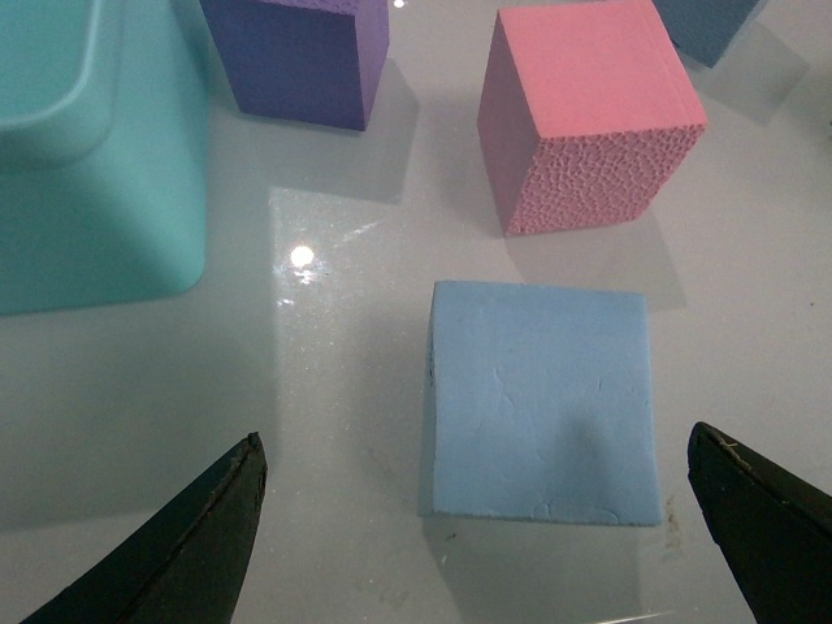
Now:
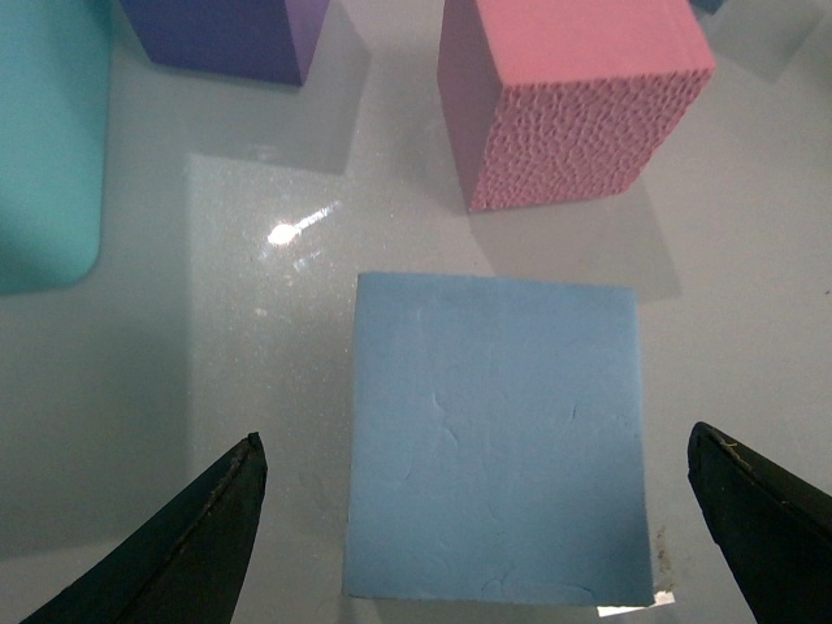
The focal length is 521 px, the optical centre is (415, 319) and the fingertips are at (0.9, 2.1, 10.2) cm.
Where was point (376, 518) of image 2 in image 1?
[456, 457]
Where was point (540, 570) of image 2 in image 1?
[577, 497]
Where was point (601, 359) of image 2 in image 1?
[619, 346]
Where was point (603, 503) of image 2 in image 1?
[623, 450]
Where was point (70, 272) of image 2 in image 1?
[185, 282]
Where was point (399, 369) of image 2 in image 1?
[469, 352]
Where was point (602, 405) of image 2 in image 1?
[621, 380]
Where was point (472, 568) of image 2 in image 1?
[526, 495]
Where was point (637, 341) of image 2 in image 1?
[646, 333]
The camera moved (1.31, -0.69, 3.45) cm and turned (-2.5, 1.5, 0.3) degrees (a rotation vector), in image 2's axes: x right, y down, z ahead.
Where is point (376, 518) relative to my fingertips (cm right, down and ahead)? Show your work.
In image 1: (456, 457)
Lens distortion: small
Without the rotation = (456, 457) rotated by (2.5, -1.5, -0.3) degrees = (443, 433)
Parallax in y = 433 − 518 = -85 px
Pixels from centre = 433 − 319 = 114 px
Depth = (focal length × move down − pixels from centre × move ahead) ÷ parallax = (521 × (-0.69) − 114 × 3.45) ÷ (-85) = (-359.49 − 393.3) ÷ (-85) = -752.79 ÷ (-85) = 8.9 cm
Right of the camera = (x − centre x) × depth ÷ focal length = (376 − 415) × 8.9 ÷ 521 = -0.7 cm
Down from the camera = (y − centre y) × depth ÷ focal length = (518 − 319) × 8.9 ÷ 521 = 3.4 cm
Offset = (right, down, depth) − fingertips = (-0.7, 3.4, 8.9) − (0.9, 2.1, 10.2) = (-1.6, 1.3, -1.3) cm
Would closing now pinch that exact spot? yes
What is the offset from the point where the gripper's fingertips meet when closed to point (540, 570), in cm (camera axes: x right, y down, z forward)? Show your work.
In image 1: (577, 497)
Lens distortion: small
Without the rotation = (577, 497) rotated by (2.5, -1.5, -0.3) degrees = (561, 470)
Parallax in y = 470 − 570 = -100 px
Pixels from centre = 470 − 319 = 151 px
Depth = (focal length × move down − pixels from centre × move ahead) ÷ parallax = (521 × (-0.69) − 151 × 3.45) ÷ (-100) = (-359.49 − 520.95) ÷ (-100) = -880.44 ÷ (-100) = 8.8 cm
Right of the camera = (x − centre x) × depth ÷ focal length = (540 − 415) × 8.8 ÷ 521 = 2.1 cm
Down from the camera = (y − centre y) × depth ÷ focal length = (570 − 319) × 8.8 ÷ 521 = 4.2 cm
Offset = (right, down, depth) − fingertips = (2.1, 4.2, 8.8) − (0.9, 2.1, 10.2) = (1.2, 2.1, -1.4) cm
Would closing now pinch that exact spot? maybe
